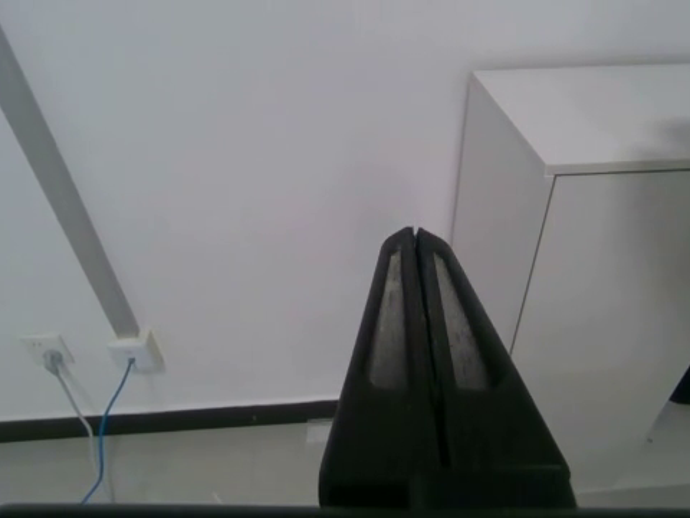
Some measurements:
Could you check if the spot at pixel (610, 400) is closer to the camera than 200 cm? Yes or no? yes
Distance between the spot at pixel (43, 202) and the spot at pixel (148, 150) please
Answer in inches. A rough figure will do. ~8 in
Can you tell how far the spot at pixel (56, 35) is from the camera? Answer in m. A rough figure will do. Estimated at 0.64 m.
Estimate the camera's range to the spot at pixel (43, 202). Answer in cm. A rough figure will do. Maybe 77 cm.
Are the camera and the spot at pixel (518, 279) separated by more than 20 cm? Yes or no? yes
